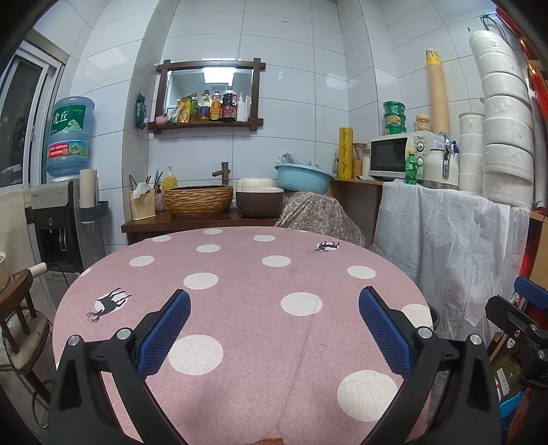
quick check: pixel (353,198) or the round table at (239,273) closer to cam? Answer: the round table at (239,273)
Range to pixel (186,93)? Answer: 44.2 in
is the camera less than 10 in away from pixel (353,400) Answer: yes
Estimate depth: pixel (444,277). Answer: 20.9 in
